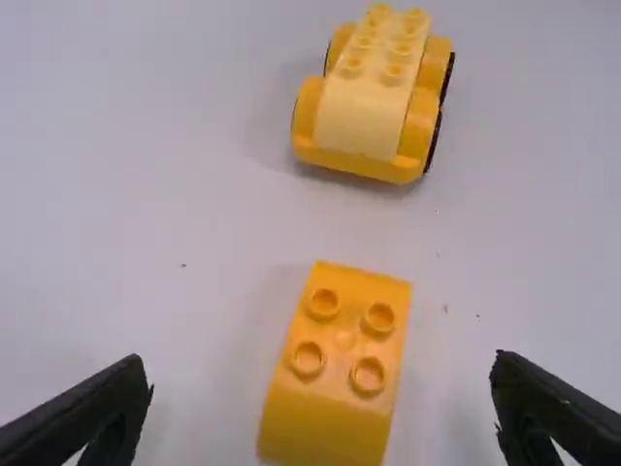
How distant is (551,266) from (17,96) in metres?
0.268

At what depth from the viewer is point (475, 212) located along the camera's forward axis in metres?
0.155

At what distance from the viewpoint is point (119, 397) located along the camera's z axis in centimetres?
8.1

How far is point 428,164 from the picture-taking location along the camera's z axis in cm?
15.8

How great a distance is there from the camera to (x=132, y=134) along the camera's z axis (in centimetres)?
18.2

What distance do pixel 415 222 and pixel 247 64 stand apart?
0.139 metres

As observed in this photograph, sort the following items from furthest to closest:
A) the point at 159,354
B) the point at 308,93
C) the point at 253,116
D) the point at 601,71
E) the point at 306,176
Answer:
the point at 601,71, the point at 253,116, the point at 306,176, the point at 308,93, the point at 159,354

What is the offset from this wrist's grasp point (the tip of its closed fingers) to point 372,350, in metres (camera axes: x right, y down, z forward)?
(0.013, -0.006, 0.000)

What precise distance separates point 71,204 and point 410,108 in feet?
0.466

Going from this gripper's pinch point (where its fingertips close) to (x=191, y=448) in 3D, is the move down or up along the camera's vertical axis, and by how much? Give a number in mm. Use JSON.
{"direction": "down", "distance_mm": 25}

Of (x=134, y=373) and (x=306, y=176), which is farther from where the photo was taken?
(x=306, y=176)

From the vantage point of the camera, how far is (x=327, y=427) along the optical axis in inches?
3.44

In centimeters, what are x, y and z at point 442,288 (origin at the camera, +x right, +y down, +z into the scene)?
(4.4, 1.9, 13.5)

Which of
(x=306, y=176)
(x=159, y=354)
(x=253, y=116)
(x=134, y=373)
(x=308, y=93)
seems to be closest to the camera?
(x=134, y=373)

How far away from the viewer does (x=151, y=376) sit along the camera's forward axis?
11.7 centimetres

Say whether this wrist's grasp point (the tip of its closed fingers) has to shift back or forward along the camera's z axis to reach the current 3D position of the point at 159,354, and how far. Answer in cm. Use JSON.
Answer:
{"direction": "forward", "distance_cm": 2.6}

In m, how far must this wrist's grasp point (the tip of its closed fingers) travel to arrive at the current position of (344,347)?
0.009

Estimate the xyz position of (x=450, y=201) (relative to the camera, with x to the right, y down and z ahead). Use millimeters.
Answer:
(55, -15, 158)

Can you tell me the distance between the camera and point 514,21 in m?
0.247

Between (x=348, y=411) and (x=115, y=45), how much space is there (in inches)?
9.81

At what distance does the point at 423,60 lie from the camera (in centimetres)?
15.4

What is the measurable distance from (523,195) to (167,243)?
0.485ft

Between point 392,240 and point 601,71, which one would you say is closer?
point 392,240

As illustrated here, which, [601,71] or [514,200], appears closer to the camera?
[514,200]

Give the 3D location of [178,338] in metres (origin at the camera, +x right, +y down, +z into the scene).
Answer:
(-0.046, 0.033, 0.124)

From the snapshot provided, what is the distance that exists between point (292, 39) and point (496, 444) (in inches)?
9.06

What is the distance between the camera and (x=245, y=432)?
108 millimetres
